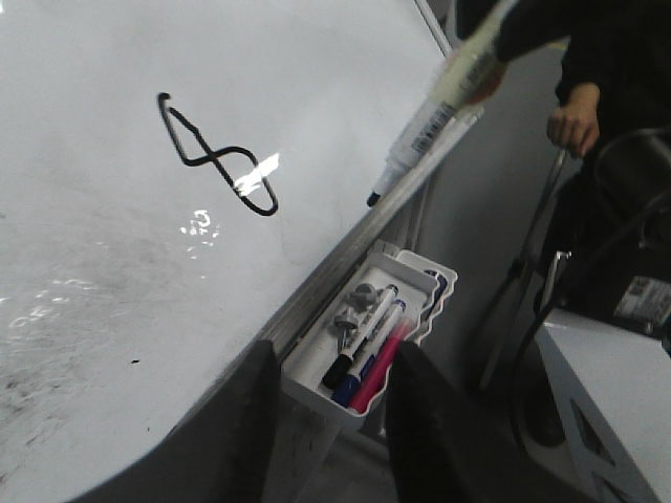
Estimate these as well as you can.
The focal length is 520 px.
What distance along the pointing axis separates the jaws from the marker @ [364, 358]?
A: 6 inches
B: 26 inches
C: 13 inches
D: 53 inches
C: 13 inches
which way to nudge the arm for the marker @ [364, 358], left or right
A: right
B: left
A: right
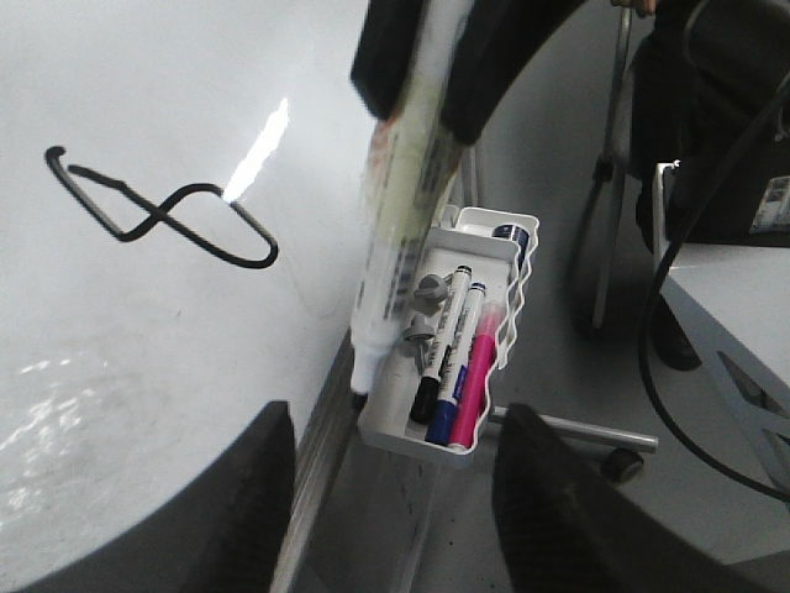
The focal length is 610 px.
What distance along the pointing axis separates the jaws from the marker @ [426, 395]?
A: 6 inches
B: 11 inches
B: 11 inches
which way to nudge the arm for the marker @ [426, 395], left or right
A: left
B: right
B: right
